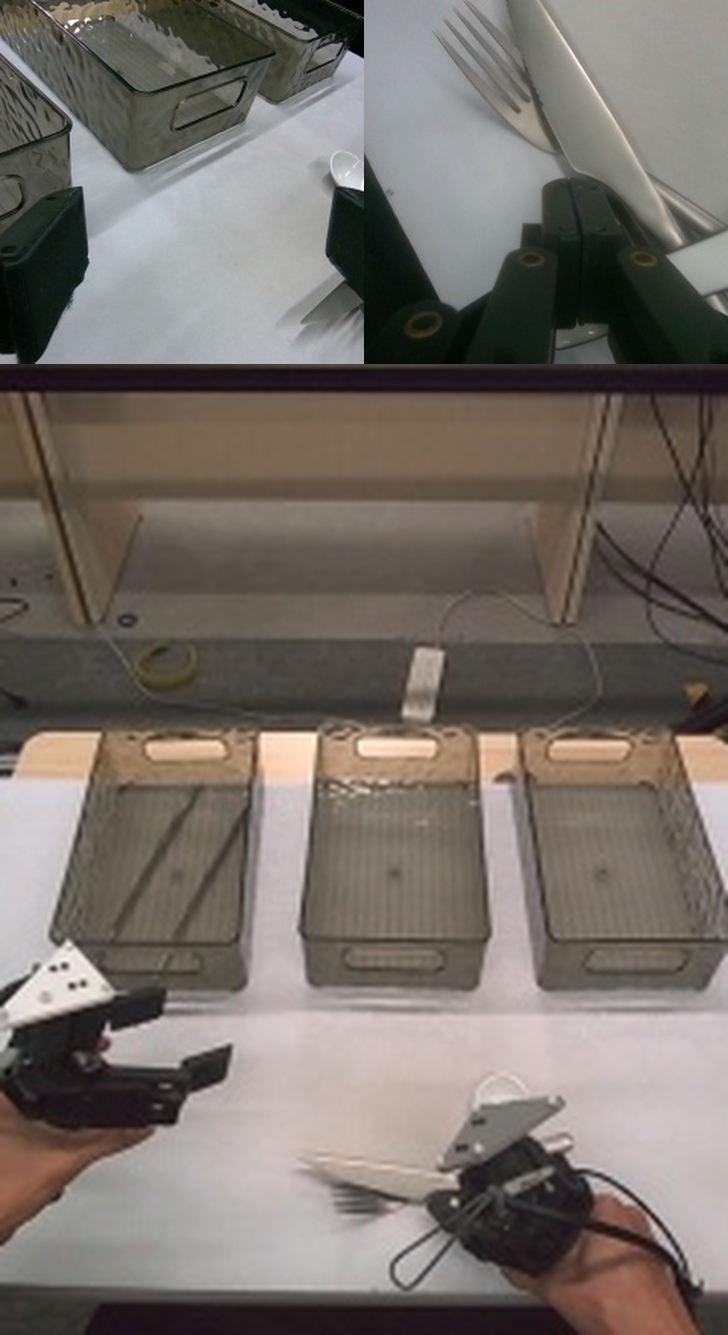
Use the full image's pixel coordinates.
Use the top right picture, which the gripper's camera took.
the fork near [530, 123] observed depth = 12.7 centimeters.
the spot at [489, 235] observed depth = 11.8 centimeters.
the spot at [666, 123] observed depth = 12.5 centimeters.
